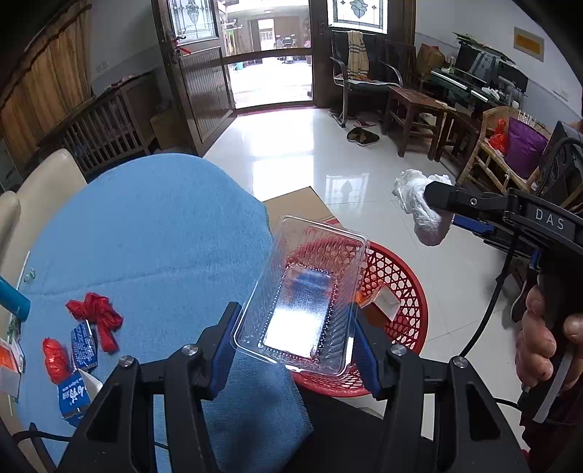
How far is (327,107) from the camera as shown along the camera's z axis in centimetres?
211.7

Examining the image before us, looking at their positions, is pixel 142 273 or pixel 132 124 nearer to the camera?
pixel 142 273

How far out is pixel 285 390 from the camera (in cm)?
21.7

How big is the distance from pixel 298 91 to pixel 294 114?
1.532 feet

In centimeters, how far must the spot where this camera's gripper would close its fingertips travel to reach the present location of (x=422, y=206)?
11.7

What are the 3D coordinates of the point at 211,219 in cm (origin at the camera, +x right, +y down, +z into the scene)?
(-12.3, -4.7, 33.1)

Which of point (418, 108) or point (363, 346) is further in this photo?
point (418, 108)

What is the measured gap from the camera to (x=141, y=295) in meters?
0.257

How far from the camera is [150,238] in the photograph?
1.040 ft

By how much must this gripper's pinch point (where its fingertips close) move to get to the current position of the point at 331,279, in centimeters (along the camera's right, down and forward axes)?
(2.6, -1.5, 1.2)

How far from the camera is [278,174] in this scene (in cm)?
138.9

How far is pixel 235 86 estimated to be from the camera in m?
2.032

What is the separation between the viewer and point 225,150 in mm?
1651

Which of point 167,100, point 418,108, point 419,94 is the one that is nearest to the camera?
point 418,108

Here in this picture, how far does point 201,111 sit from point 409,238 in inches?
68.64

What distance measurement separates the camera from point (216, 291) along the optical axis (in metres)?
0.258

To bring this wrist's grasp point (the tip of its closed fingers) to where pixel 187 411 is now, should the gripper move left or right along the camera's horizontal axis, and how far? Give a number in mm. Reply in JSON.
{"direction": "left", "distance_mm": 29}

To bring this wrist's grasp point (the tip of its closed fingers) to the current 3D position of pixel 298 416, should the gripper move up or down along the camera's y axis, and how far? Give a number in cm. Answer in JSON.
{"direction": "down", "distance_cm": 14.4}

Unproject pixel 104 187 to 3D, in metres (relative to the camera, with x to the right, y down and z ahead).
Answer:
(-0.526, -0.178, 0.451)

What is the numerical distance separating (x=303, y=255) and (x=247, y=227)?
0.186m

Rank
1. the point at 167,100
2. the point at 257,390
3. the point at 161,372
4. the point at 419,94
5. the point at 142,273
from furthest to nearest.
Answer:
the point at 167,100 → the point at 419,94 → the point at 142,273 → the point at 257,390 → the point at 161,372

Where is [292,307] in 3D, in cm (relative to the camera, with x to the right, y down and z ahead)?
(0.1, 3.5, 13.4)

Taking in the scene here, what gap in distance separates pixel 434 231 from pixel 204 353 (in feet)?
0.526

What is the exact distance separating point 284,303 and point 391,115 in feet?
6.404

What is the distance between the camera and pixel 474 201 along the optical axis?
4.29 inches

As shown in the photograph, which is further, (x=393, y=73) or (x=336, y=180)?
(x=393, y=73)

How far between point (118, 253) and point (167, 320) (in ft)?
0.602
